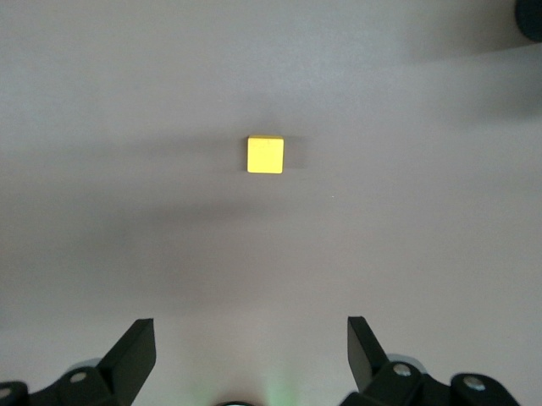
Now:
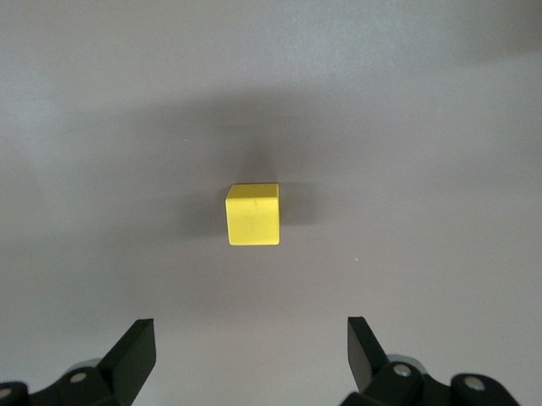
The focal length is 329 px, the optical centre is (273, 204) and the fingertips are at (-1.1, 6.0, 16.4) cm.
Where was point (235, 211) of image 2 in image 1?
[254, 146]
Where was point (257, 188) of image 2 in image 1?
[268, 136]
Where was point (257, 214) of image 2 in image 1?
[268, 149]
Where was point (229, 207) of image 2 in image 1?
[250, 143]
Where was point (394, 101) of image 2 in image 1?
[361, 84]
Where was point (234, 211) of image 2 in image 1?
[253, 146]
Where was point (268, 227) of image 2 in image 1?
[276, 159]
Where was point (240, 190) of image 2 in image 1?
[257, 136]
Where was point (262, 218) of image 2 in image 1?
[272, 152]
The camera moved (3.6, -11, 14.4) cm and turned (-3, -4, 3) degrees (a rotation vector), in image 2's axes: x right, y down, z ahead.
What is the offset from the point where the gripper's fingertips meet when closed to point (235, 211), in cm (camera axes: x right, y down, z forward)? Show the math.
Same point in image 1: (254, 146)
Lens distortion: small
With the camera's turn undone = (254, 146) rotated by (3, 4, -3) degrees = (273, 129)
Parallax in y = 129 − 211 = -82 px
Pixels from centre = 129 − 204 = -75 px
Depth = (focal length × move down − pixels from centre × move ahead) ÷ parallax = (329 × (-11) − (-75) × 14.4) ÷ (-82) = (-3619 − (-1080)) ÷ (-82) = -2539 ÷ (-82) = 31.0 cm
Right of the camera = (x − centre x) × depth ÷ focal length = (235 − 273) × 31.0 ÷ 329 = -3.6 cm
Down from the camera = (y − centre y) × depth ÷ focal length = (211 − 204) × 31.0 ÷ 329 = 0.7 cm
Offset = (right, down, depth) − fingertips = (-3.6, 0.7, 31.0) − (-1.1, 6.0, 16.4) = (-2.5, -5.3, 14.6) cm
If I closed now, would that point be between the fingertips? no
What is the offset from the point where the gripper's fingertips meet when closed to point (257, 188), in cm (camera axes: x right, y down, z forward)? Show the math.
Same point in image 1: (268, 136)
Lens distortion: small
With the camera's turn undone = (268, 136) rotated by (3, 4, -3) degrees = (287, 118)
Parallax in y = 118 − 188 = -70 px
Pixels from centre = 118 − 204 = -86 px
Depth = (focal length × move down − pixels from centre × move ahead) ÷ parallax = (329 × (-11) − (-86) × 14.4) ÷ (-70) = (-3619 − (-1238.4)) ÷ (-70) = -2380.6 ÷ (-70) = 34.0 cm
Right of the camera = (x − centre x) × depth ÷ focal length = (257 − 273) × 34.0 ÷ 329 = -1.7 cm
Down from the camera = (y − centre y) × depth ÷ focal length = (188 − 204) × 34.0 ÷ 329 = -1.7 cm
Offset = (right, down, depth) − fingertips = (-1.7, -1.7, 34.0) − (-1.1, 6.0, 16.4) = (-0.6, -7.7, 17.6) cm
If I closed now, would that point be between the fingertips? no
